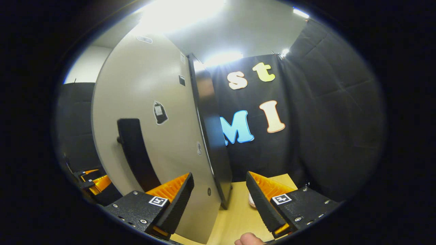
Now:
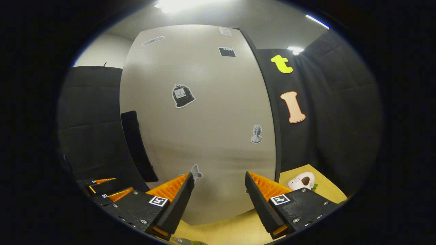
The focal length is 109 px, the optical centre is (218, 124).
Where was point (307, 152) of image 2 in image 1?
[287, 161]
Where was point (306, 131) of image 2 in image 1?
[286, 140]
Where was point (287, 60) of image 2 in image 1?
[270, 67]
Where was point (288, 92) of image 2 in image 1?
[267, 101]
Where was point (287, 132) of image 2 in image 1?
[265, 142]
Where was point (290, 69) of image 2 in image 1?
[272, 77]
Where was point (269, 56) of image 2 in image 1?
[251, 65]
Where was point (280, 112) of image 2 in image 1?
[257, 122]
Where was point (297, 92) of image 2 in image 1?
[277, 101]
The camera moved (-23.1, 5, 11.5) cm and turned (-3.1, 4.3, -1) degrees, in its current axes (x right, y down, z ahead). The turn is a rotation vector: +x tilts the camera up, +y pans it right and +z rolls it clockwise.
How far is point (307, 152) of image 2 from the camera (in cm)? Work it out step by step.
Match in image 1: (287, 161)
Lens distortion: too large to triangulate
Depth by eye ≈ 65.0 cm
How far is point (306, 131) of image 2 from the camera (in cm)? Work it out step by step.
Match in image 1: (286, 140)
Lens distortion: too large to triangulate
Depth by eye ≈ 66.9 cm
